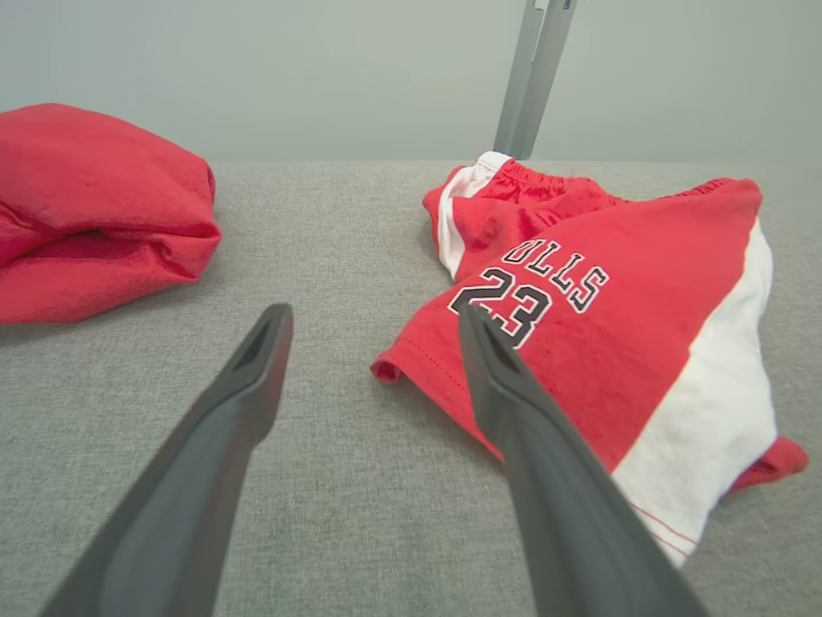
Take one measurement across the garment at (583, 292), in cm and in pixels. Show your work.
Actual span ≈ 19.3 cm
Edge pixels: (425, 196), (771, 407)
Span in the image = √((771 - 425)² + (407 - 196)²) = 405 px
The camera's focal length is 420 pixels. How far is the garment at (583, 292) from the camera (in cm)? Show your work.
Depth = focal length · actual span / span in the image = 420 · 19.3 / 405 = 20.0 cm
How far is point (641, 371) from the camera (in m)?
0.158
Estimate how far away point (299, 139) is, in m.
0.671
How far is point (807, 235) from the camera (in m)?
0.308
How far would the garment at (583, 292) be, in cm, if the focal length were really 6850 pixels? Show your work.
Depth = focal length · actual span / span in the image = 6850 · 19.3 / 405 = 326.4 cm
